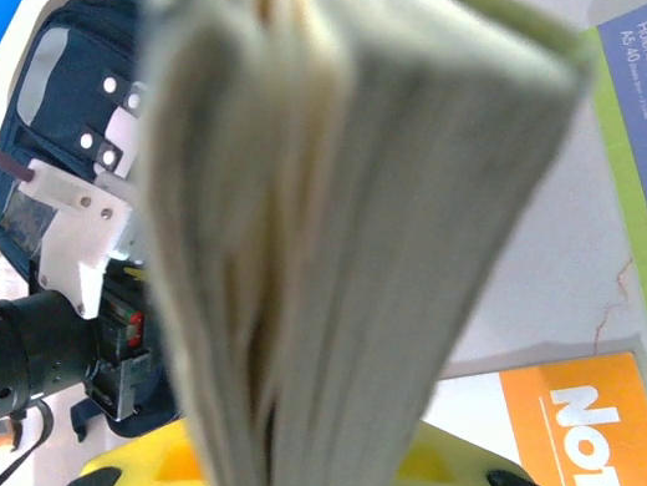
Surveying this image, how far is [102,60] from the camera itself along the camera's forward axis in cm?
45.4

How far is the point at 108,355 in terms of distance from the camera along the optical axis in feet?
0.898

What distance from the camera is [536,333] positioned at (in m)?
0.252

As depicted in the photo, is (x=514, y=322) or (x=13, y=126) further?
(x=13, y=126)

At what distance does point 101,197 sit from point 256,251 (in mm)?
231

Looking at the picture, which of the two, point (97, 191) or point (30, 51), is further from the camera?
point (30, 51)

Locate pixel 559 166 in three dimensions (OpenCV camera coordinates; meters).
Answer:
(0.121, -0.039, 0.256)

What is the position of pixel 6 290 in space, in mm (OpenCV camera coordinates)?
(-506, 77, 747)

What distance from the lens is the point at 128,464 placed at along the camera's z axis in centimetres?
6.4

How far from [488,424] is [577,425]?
4.3cm

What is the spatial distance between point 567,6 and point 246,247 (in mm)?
277

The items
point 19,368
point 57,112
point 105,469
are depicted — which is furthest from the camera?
point 57,112

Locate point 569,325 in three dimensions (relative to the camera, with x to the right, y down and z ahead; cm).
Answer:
(11.9, 4.0, 24.3)

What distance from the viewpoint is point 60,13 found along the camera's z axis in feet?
1.553

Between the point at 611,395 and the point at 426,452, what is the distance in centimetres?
19.7

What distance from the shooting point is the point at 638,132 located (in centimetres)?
23.6

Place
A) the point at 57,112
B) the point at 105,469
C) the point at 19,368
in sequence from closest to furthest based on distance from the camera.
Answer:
the point at 105,469 → the point at 19,368 → the point at 57,112

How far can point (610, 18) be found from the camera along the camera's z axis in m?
0.250

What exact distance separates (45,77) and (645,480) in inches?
22.24

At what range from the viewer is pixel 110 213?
0.848ft

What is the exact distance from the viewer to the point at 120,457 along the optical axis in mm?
66

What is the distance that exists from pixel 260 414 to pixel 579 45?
268mm

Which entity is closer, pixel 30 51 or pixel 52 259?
pixel 52 259
